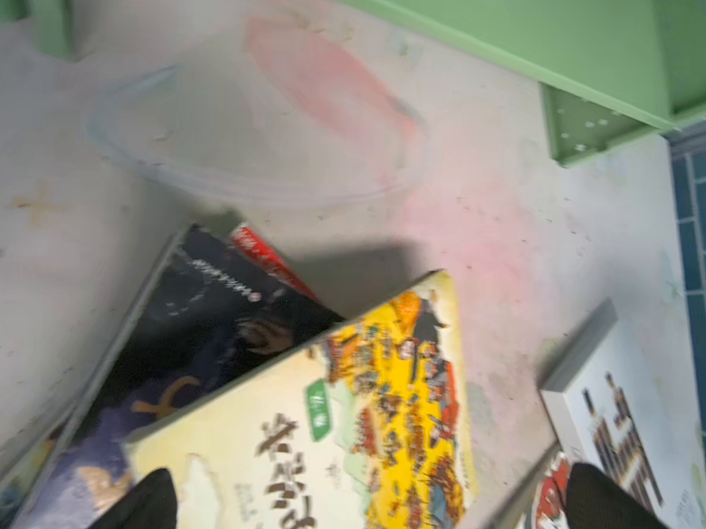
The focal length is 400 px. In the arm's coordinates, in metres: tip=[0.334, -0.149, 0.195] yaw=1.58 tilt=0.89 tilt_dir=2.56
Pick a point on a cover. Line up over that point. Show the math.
Cover: at (319, 465)
Where the gripper would land: (239, 412)
Gap right in the image ~ 0.051 m
Gap up in the image ~ -0.032 m
Image right, in the arm's axes = (cos(yaw), sin(yaw)) = (cos(1.58), sin(1.58)) = (-0.009, 1.000)
Image up, in the arm's axes = (-sin(yaw), cos(yaw)) = (-1.000, -0.009)
Move = gap right * image right + gap up * image up = 0.051 * (-0.009, 1.000) + (-0.032) * (-1.000, -0.009) = (0.032, 0.051) m
Goal = tip + move = (0.334, -0.149) + (0.032, 0.051) = (0.366, -0.098) m
Distance to move = sqrt(0.032**2 + 0.051**2) = 0.060 m
Lined up before moving (within 0.02 m)? 0.060 >= 0.02, so no
